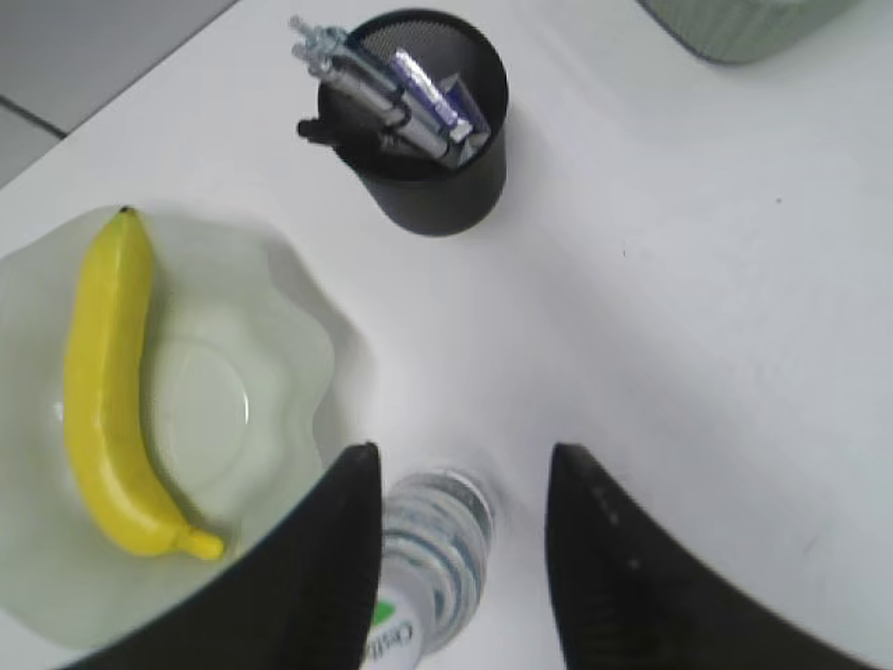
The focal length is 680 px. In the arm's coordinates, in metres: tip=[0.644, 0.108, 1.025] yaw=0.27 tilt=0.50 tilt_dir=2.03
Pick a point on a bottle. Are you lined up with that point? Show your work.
Bottle: pixel (436, 552)
Going straight down, the gripper lands at: (502, 433)
Error right in the image ≈ -0.020 m
Error up in the image ≈ -0.033 m
Image right, in the arm's axes = (cos(yaw), sin(yaw)) = (cos(0.27), sin(0.27)) = (0.964, 0.267)
Image up, in the arm's axes = (-sin(yaw), cos(yaw)) = (-0.267, 0.964)
Move = error right · image right + error up · image up = -0.020 · (0.964, 0.267) + (-0.033) · (-0.267, 0.964) = (-0.010, -0.037) m
Target = tip + move = (0.644, 0.108) + (-0.010, -0.037) = (0.634, 0.071) m
Distance to move = √((-0.010)² + (-0.037)²) = 0.038 m
Lined up (within 0.02 m)? 0.038 ≥ 0.02, so no
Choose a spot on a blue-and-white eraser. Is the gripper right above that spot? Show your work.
Blue-and-white eraser: pixel (443, 105)
Going straight down, the gripper lands at: (502, 433)
Error right in the image ≈ -0.025 m
Error up in the image ≈ 0.152 m
Image right, in the arm's axes = (cos(yaw), sin(yaw)) = (cos(0.27), sin(0.27)) = (0.964, 0.267)
Image up, in the arm's axes = (-sin(yaw), cos(yaw)) = (-0.267, 0.964)
Move = error right · image right + error up · image up = -0.025 · (0.964, 0.267) + 0.152 · (-0.267, 0.964) = (-0.065, 0.140) m
Target = tip + move = (0.644, 0.108) + (-0.065, 0.140) = (0.579, 0.248) m
Distance to move = √((-0.065)² + 0.140²) = 0.154 m
Lined up (within 0.02 m)? 0.154 ≥ 0.02, so no
